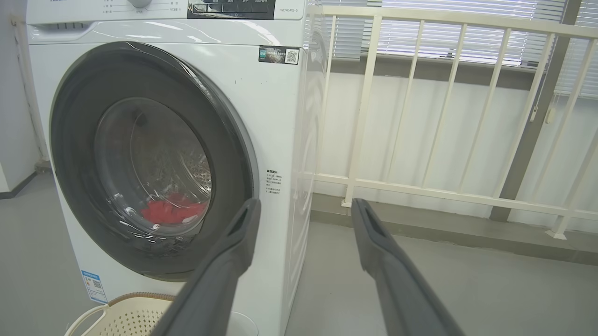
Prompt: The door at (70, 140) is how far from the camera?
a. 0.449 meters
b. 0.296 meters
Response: a

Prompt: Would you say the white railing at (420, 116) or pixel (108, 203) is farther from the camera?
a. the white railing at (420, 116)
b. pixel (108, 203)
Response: a

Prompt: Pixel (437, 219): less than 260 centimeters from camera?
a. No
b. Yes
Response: b

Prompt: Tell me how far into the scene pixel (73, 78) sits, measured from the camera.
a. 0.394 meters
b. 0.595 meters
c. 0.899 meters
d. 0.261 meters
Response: a

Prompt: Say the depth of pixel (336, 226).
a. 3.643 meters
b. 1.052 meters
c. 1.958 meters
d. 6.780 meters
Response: b

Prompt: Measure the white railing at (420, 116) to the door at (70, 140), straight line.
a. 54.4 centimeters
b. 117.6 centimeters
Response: b

